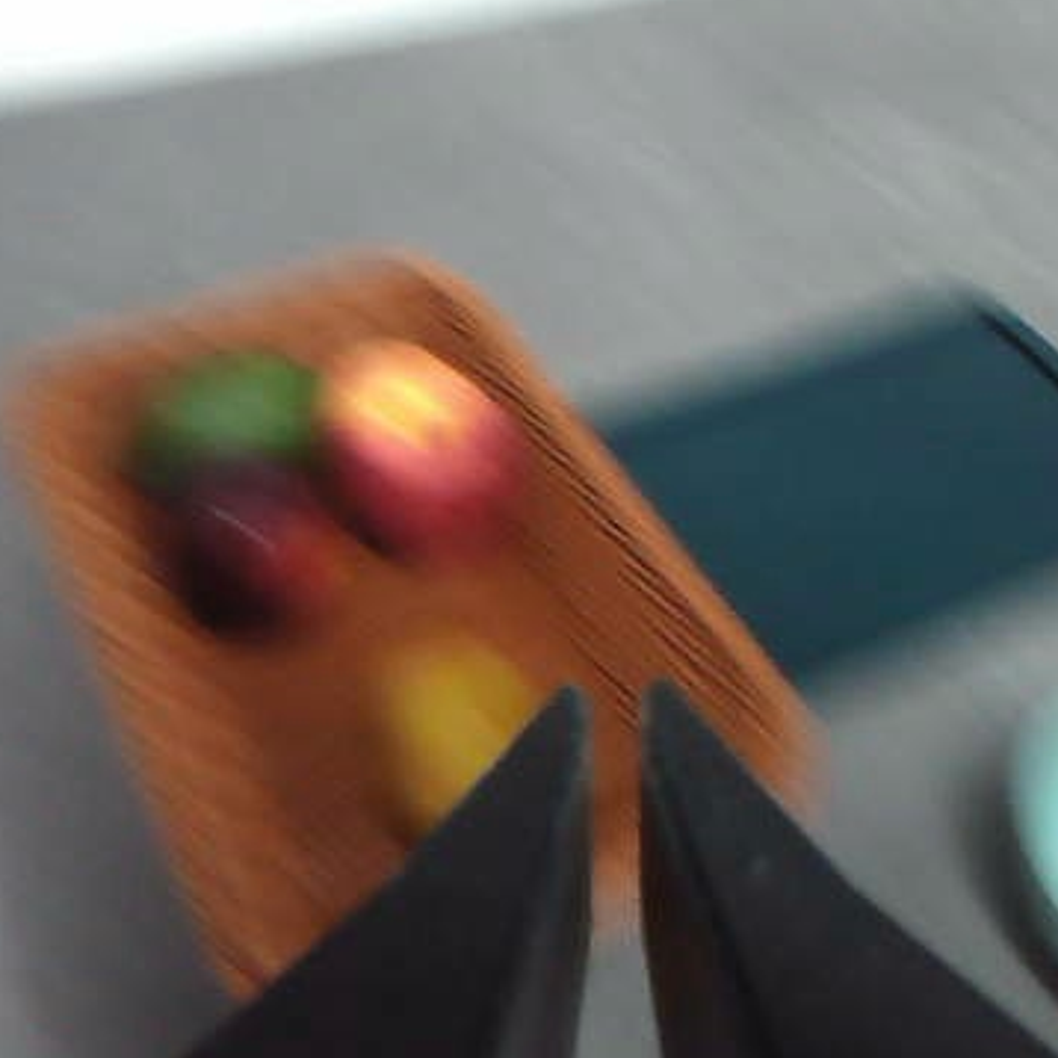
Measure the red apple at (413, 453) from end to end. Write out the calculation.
Physical span: about 9.2 cm
Opposite edges: (322, 392), (506, 515)
Span in pixels = sqrt((506 - 322)^2 + (515 - 392)^2) = 221 px
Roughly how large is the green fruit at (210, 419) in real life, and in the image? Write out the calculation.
Physical span: about 7.0 cm
Opposite edges: (138, 440), (314, 391)
Span in pixels = sqrt((314 - 138)^2 + (440 - 391)^2) = 183 px
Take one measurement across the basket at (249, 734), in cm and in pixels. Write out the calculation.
Physical span: about 19.8 cm
Opposite edges: (119, 719), (654, 514)
Span in pixels = sqrt((654 - 119)^2 + (719 - 514)^2) = 573 px
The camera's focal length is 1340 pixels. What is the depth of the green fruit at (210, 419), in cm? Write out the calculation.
Depth = focal length * physical span / span in pixels = 1340 * 7.0 / 183 = 51.3 cm
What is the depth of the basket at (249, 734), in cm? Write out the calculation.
Depth = focal length * physical span / span in pixels = 1340 * 19.8 / 573 = 46.3 cm
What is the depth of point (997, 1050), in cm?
7.0
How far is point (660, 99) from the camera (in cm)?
84.3
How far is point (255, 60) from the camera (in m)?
0.839
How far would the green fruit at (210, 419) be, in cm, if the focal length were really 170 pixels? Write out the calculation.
Depth = focal length * physical span / span in pixels = 170 * 7.0 / 183 = 6.5 cm
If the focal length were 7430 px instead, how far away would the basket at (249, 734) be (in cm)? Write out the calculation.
Depth = focal length * physical span / span in pixels = 7430 * 19.8 / 573 = 256.7 cm
